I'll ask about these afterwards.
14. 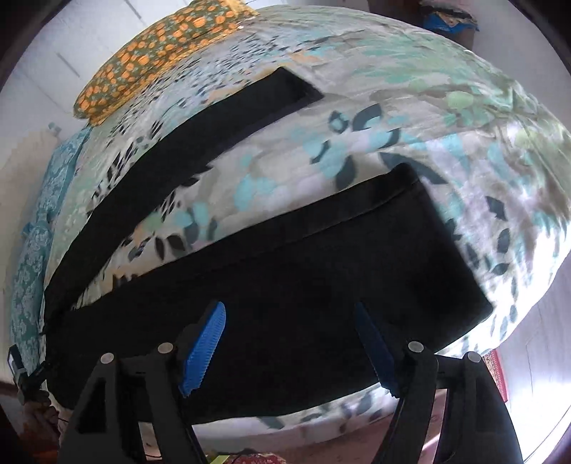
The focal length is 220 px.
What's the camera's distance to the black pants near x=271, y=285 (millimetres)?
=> Approx. 150 mm
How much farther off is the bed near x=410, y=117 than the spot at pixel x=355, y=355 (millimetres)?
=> Approx. 59 mm
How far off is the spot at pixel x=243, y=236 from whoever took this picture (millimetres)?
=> Approx. 175 mm
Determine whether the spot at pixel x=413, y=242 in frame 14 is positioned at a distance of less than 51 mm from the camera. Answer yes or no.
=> No
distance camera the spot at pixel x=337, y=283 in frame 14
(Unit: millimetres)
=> Approx. 136 mm
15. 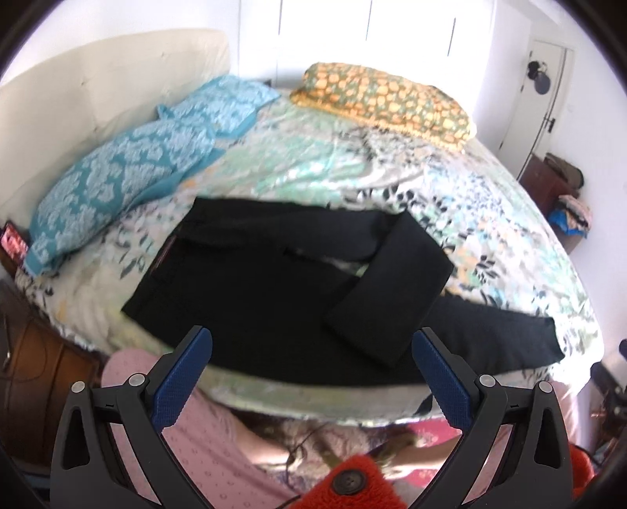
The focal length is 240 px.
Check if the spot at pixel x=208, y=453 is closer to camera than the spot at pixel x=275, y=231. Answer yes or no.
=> Yes
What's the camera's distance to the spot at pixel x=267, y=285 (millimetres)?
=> Approx. 398 mm
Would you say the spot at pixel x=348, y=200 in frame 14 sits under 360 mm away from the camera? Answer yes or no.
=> Yes
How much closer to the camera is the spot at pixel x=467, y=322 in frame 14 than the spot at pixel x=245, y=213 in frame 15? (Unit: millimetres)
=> 427 mm
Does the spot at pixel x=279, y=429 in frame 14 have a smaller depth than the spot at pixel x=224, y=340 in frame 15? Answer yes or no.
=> Yes
